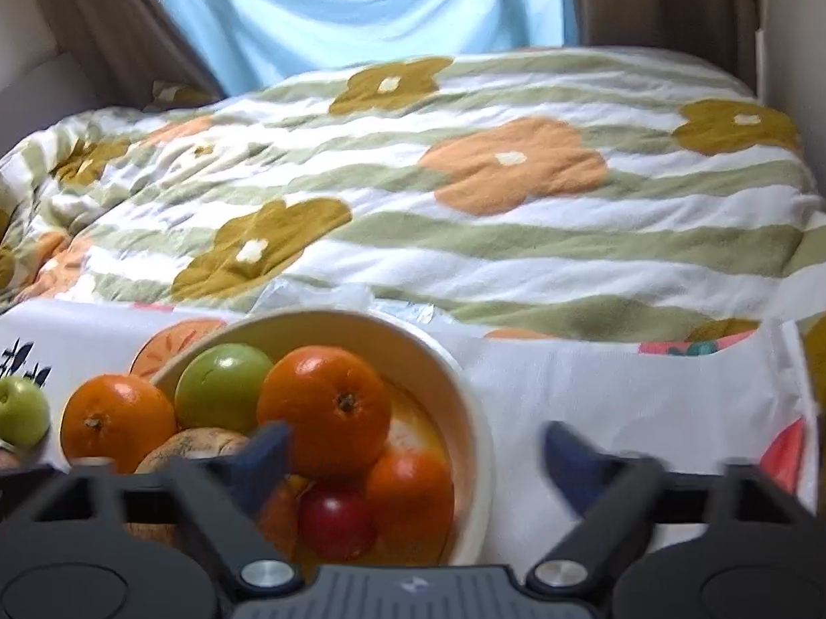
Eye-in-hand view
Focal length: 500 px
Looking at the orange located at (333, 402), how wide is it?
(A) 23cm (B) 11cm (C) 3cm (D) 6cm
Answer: D
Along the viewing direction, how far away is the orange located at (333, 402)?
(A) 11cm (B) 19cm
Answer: B
